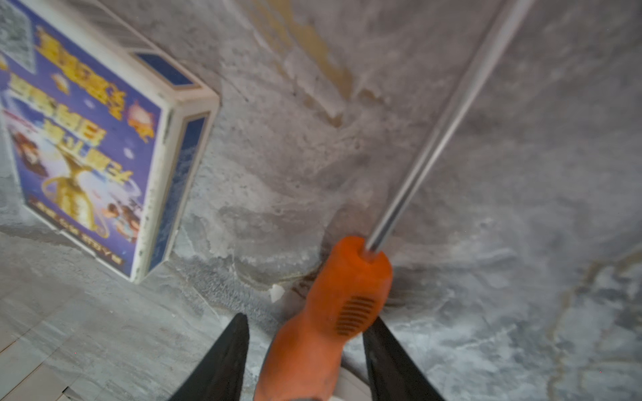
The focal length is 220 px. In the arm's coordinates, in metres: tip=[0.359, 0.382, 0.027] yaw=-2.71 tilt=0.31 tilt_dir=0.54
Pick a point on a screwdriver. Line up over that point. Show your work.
Screwdriver: at (351, 287)
Spot straight below the gripper: (303, 325)
Gap right in the picture ≈ 0.017 m
Gap up in the picture ≈ 0.035 m
Picture right, in the arm's axes = (cos(yaw), sin(yaw)) = (cos(-2.71), sin(-2.71)) = (-0.908, -0.418)
Picture up, in the arm's axes = (-sin(yaw), cos(yaw)) = (0.418, -0.908)
Move = gap right × picture right + gap up × picture up = 0.017 × (-0.908, -0.418) + 0.035 × (0.418, -0.908) = (-0.001, -0.039) m
Target = tip + move = (0.359, 0.382) + (-0.001, -0.039) = (0.358, 0.343) m
Length of the move = √((-0.001)² + (-0.039)²) = 0.039 m
Lined up before the move (within 0.02 m)? 0.039 ≥ 0.02, so no
